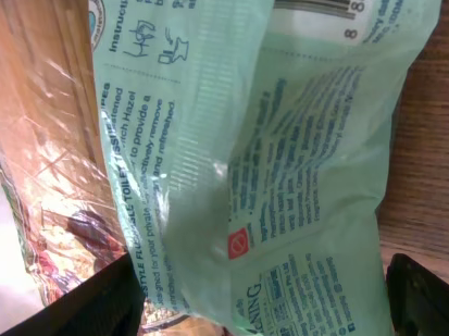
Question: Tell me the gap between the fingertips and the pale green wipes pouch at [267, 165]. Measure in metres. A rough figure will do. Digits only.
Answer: 0.04

